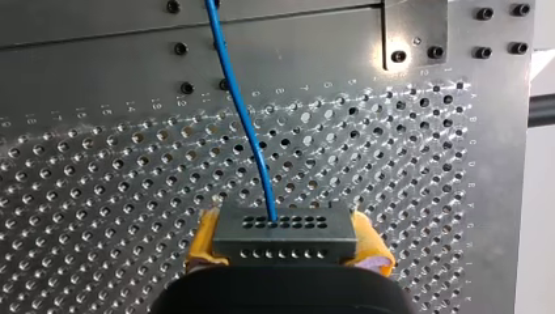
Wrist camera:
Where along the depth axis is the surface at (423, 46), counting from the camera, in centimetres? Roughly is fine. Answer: 32 cm
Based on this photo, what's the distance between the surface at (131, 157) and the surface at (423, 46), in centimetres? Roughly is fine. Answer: 25 cm
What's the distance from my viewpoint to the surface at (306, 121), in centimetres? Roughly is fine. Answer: 33 cm
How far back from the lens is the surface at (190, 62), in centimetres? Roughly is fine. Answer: 31 cm
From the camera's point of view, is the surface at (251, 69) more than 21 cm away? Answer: yep
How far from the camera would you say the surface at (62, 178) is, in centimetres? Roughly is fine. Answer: 33 cm
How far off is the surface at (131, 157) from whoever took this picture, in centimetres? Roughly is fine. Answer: 33 cm
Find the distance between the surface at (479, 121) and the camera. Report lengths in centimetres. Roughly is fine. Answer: 34 cm
